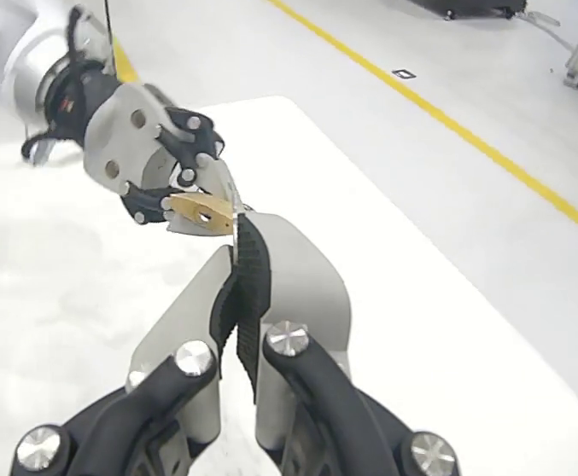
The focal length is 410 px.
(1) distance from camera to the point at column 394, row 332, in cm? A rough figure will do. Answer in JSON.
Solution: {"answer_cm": 46}
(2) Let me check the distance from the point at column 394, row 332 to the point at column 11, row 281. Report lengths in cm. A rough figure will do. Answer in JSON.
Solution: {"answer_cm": 43}
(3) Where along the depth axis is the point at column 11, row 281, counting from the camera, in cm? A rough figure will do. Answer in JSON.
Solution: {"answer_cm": 42}
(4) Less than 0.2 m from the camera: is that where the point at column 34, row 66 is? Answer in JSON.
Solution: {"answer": false}
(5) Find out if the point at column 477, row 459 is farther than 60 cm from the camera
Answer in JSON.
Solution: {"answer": false}
